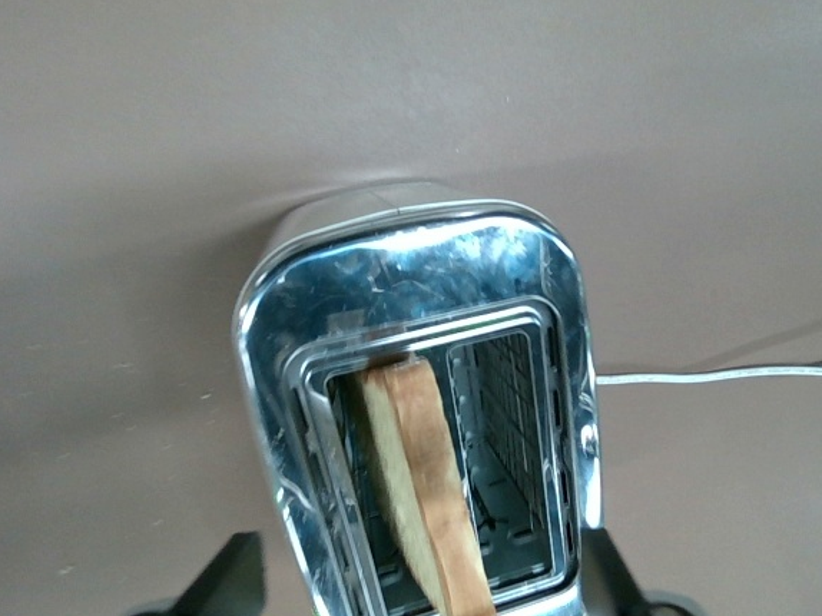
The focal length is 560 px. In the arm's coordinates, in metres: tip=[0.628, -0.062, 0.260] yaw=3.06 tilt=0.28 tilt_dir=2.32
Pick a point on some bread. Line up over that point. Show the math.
Bread: at (416, 473)
Going straight down, the gripper lands at: (403, 466)
Offset right in the picture ≈ 0.005 m
Offset up in the picture ≈ -0.003 m
Picture right, in the arm's axes = (cos(yaw), sin(yaw)) = (cos(3.06), sin(3.06)) = (-0.997, 0.082)
Picture up, in the arm's axes = (-sin(yaw), cos(yaw)) = (-0.082, -0.997)
Move = offset right * picture right + offset up * picture up = 0.005 * (-0.997, 0.082) + (-0.003) * (-0.082, -0.997) = (-0.005, 0.003) m
New position = tip + move = (0.628, -0.062) + (-0.005, 0.003) = (0.623, -0.059) m
Length of the move = sqrt((-0.005)^2 + 0.003^2) = 0.006 m
Lined up to begin with (within 0.02 m)? 0.006 < 0.02, so yes
